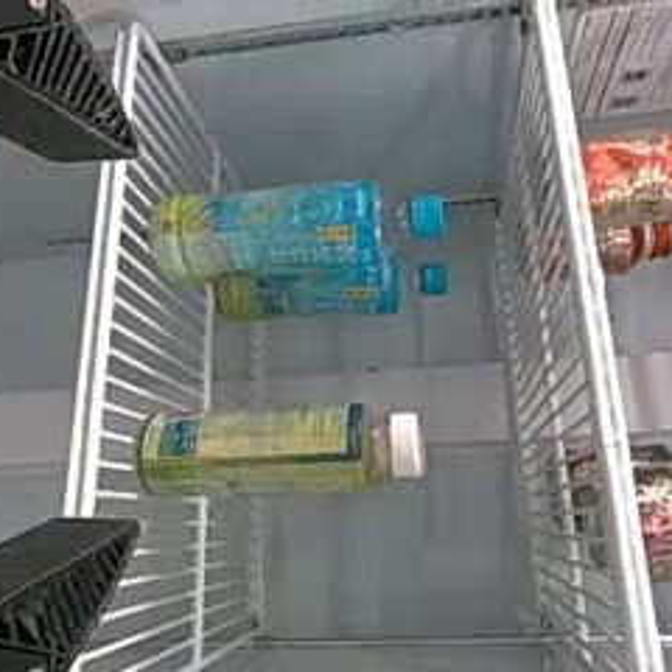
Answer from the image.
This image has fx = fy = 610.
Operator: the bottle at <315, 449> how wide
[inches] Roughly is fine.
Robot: 2 in
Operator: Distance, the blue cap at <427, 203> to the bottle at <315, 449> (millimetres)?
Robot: 186 mm
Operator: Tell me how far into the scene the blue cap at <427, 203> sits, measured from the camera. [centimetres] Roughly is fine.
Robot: 43 cm
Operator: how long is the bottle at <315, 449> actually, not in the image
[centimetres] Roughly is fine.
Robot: 19 cm
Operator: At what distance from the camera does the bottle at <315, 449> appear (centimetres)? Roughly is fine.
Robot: 38 cm
